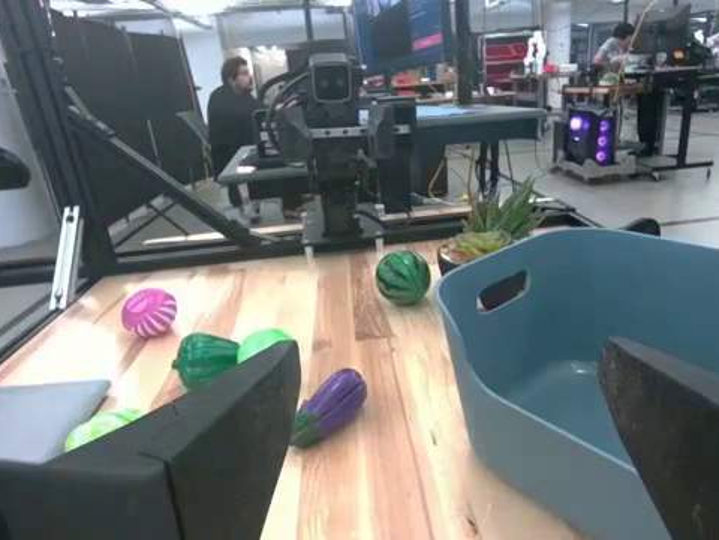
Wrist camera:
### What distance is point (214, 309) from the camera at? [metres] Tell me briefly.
From where the picture was taken, point (214, 309) is about 0.602 metres away.

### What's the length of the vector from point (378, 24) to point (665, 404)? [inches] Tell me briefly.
Point (665, 404) lies at a distance from point (378, 24) of about 54.7 inches.

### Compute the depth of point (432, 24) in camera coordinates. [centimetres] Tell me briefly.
The distance between the lens and point (432, 24) is 97.9 centimetres.

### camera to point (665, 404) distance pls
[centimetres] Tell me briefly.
In this image, the depth of point (665, 404) is roughly 7.8 centimetres.

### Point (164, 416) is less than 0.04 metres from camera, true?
No

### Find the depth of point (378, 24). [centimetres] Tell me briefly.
Point (378, 24) sits 129.2 centimetres from the camera.

